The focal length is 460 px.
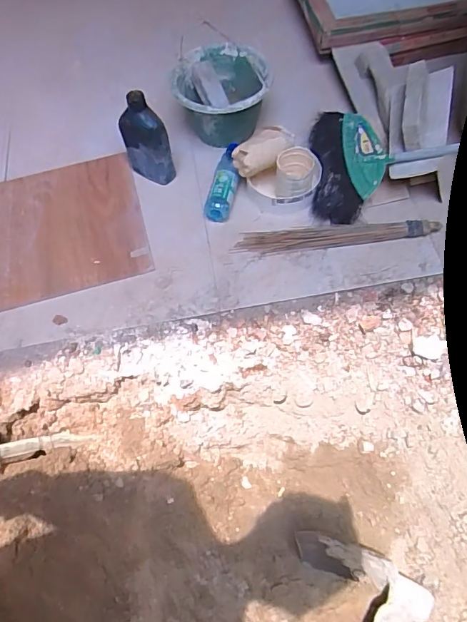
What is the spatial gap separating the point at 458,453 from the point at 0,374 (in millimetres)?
883

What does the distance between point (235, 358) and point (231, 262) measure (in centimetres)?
22.4

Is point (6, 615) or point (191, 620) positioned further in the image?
point (191, 620)

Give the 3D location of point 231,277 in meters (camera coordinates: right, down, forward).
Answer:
(-0.004, -0.072, 0.987)

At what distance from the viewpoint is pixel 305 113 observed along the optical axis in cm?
123.8

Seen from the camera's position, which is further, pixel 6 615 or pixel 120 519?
pixel 120 519

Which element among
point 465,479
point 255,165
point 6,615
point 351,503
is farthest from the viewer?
point 255,165

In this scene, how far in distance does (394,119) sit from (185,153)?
512 millimetres

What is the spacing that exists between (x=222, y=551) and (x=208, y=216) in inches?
27.52

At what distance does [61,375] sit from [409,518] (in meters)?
0.70

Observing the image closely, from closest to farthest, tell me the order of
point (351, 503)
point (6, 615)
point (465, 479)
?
point (6, 615) → point (465, 479) → point (351, 503)

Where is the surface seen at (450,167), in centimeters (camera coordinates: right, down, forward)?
(46.4, -30.7, 97.5)

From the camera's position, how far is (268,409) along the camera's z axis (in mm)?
899

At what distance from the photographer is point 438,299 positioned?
93.2cm

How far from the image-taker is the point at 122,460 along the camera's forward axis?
2.828ft

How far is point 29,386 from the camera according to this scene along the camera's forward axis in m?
0.91

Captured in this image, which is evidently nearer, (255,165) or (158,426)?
(158,426)

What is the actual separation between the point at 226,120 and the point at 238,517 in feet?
2.85

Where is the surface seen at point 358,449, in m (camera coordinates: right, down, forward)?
(0.231, 0.256, 0.847)

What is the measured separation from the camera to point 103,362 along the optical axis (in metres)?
0.92

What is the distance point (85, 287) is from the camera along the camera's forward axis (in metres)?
1.00

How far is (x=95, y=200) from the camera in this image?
1.10 m

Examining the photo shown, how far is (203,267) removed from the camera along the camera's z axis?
3.299 ft
